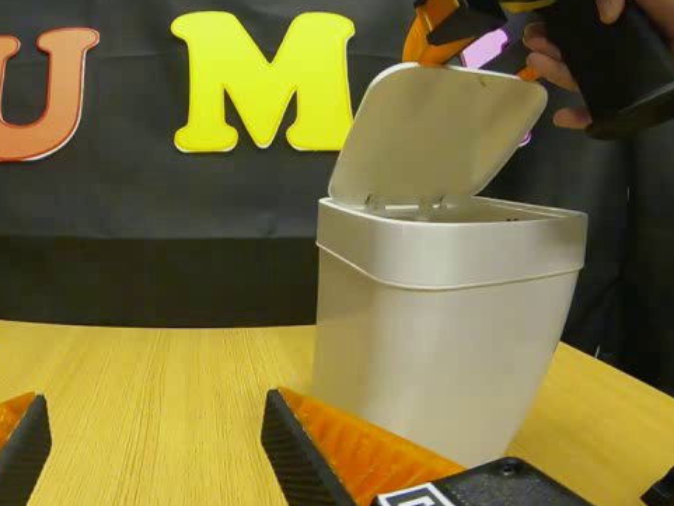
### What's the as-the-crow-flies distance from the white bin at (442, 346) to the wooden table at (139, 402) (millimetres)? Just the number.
384

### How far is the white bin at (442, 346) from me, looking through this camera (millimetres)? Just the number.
318

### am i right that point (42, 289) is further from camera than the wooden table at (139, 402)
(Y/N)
Y

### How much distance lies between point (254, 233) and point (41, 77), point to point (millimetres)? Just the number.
552

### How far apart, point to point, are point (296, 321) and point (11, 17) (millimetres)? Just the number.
922

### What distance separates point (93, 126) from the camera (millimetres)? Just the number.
713

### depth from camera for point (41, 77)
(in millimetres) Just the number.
666

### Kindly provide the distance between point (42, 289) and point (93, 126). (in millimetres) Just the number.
374

